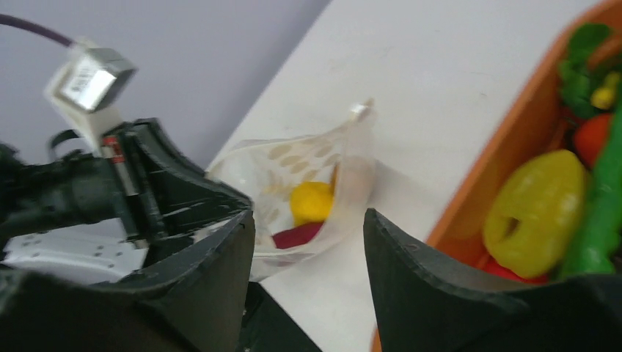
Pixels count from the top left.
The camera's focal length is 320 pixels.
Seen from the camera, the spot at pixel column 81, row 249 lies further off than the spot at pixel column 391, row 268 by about 0.344 m.
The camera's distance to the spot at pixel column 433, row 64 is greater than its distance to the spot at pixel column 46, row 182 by 0.279 m.
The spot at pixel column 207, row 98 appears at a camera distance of 0.741 m.
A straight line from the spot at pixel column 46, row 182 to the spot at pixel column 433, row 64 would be 0.531 m long.
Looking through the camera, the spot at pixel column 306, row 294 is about 0.449 m away.
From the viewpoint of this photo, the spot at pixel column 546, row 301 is 0.039 m away.
